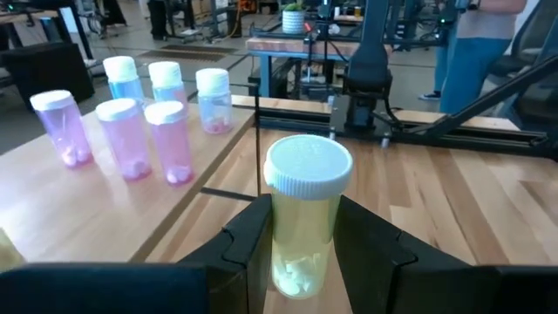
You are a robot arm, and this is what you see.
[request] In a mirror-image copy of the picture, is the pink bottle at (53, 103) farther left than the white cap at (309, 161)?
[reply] No
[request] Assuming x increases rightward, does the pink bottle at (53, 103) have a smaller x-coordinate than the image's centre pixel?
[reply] Yes
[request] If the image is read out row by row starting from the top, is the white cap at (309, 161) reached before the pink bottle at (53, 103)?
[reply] No
